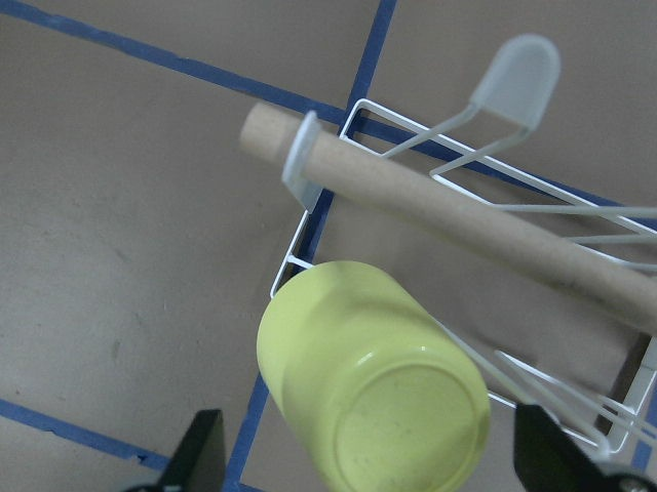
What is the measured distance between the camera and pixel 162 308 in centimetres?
29.6

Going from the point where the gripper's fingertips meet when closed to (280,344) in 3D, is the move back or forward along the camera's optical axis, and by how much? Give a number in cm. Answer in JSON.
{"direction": "forward", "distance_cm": 1.9}

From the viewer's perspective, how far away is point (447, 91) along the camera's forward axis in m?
0.295

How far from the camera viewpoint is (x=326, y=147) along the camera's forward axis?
0.397ft

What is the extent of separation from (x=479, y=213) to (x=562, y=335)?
211 mm

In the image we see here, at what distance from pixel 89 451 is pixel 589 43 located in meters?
0.401

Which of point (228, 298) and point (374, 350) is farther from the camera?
point (228, 298)

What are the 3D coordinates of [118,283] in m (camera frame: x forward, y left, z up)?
(0.296, 0.131, -0.023)

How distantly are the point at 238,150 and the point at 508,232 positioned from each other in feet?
0.686

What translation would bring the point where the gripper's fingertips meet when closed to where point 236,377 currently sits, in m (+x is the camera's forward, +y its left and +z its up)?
(0.135, 0.070, -0.024)

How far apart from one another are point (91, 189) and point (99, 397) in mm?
129

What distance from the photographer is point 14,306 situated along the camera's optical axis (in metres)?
0.296

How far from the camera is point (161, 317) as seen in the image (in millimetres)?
296

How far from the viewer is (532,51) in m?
0.135

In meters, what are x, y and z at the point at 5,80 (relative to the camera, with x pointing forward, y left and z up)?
(0.296, 0.203, 0.104)

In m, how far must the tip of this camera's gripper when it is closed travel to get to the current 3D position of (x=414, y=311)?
0.039

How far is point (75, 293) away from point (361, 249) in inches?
7.07

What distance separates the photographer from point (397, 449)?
13.8cm

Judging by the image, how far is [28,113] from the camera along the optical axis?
296 mm

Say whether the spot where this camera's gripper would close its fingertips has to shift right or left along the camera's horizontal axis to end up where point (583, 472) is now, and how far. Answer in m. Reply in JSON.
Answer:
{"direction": "right", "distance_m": 0.047}

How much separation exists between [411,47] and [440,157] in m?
0.071

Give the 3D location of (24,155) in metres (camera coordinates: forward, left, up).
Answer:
(0.296, 0.191, 0.057)

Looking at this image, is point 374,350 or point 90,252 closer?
point 374,350

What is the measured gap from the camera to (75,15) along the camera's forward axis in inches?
11.66

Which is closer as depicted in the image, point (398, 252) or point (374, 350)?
point (374, 350)
